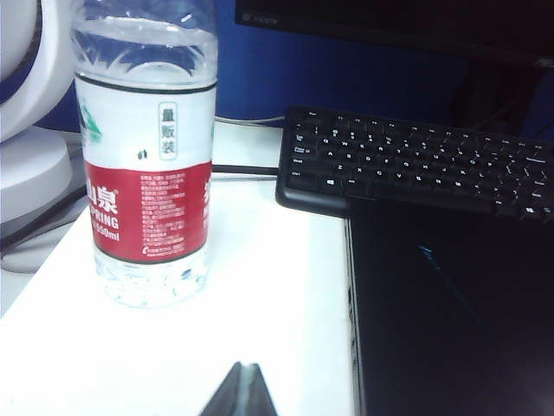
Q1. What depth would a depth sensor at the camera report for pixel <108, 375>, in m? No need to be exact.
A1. Around 0.19 metres.

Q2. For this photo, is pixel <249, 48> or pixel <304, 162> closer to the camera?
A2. Pixel <304, 162>.

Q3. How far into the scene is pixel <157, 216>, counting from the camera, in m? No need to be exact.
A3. Around 0.19 metres.

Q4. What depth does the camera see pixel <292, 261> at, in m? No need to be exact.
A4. Around 0.29 metres.

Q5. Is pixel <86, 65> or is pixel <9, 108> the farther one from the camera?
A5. Pixel <9, 108>.

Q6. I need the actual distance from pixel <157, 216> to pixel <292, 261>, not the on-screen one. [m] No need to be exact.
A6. Around 0.12 metres.

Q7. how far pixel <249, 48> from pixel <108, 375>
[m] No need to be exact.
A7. Around 0.41 metres.

